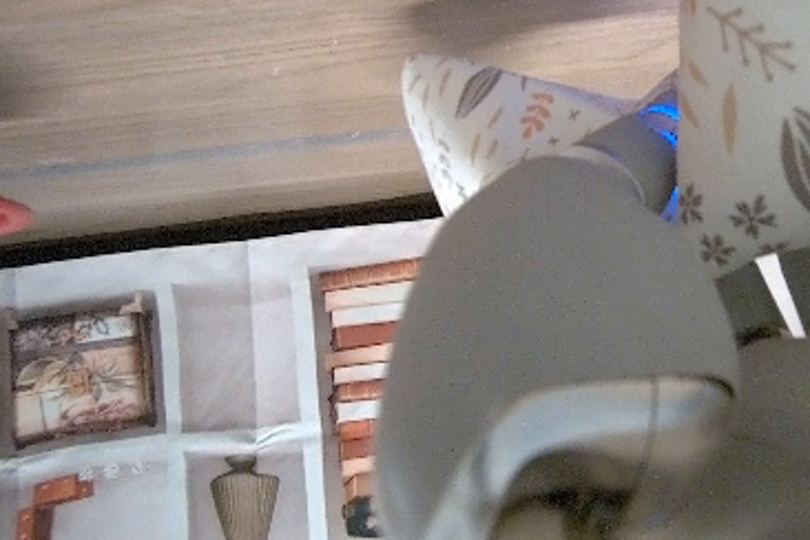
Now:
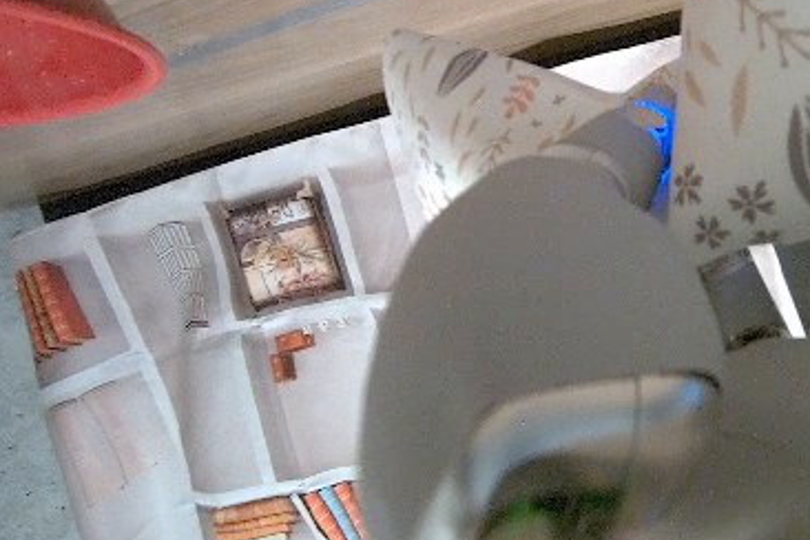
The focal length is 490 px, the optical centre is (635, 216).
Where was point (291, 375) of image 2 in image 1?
[42, 537]
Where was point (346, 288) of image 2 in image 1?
[156, 424]
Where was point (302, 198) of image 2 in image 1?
[127, 313]
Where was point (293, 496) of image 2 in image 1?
out of view
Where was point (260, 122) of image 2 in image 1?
[97, 227]
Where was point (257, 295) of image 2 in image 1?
[25, 428]
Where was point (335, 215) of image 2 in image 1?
[165, 337]
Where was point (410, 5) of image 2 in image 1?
[312, 158]
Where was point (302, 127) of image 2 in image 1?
[151, 235]
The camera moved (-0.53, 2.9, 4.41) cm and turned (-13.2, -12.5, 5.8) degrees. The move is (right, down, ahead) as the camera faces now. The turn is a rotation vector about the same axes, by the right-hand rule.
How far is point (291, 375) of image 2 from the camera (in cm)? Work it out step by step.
Same point in image 1: (42, 537)
Lens distortion: small, but non-square pixels can throw off triangulation
Depth by eye ≈ 61.5 cm
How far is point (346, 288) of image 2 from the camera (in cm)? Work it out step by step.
Same point in image 1: (156, 424)
Lens distortion: small, but non-square pixels can throw off triangulation
Depth by eye ≈ 59.3 cm
